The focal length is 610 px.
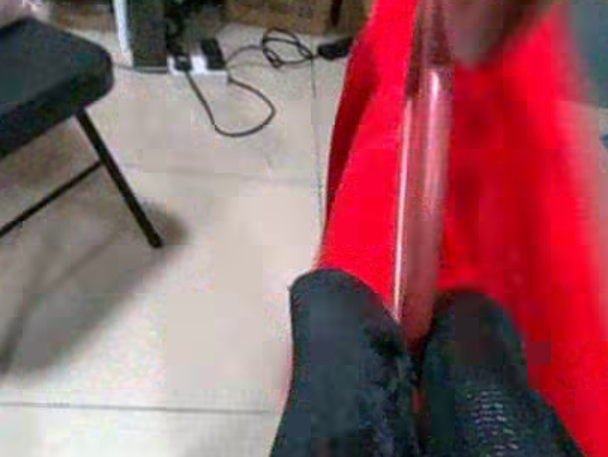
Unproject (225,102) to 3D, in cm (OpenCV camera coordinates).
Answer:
(-17.9, -29.2, 146.3)

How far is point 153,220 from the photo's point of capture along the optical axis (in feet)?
3.879

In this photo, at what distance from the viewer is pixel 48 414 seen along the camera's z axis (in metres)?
0.884

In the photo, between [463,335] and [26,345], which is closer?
[463,335]

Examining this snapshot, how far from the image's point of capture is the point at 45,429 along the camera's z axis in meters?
0.867

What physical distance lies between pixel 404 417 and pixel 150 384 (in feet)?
3.011

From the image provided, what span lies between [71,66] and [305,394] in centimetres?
89.6

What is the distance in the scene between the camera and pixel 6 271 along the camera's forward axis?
3.525 ft

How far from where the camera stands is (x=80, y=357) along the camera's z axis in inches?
37.59

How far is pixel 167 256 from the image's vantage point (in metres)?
1.117

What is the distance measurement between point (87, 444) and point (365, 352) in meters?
0.890

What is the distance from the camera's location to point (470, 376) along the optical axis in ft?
0.219

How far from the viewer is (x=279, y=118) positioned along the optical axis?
144.2 centimetres

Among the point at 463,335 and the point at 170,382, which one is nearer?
the point at 463,335

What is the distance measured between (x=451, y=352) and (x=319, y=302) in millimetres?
19

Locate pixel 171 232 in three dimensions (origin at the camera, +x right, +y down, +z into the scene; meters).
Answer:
(-0.244, 0.009, 1.162)
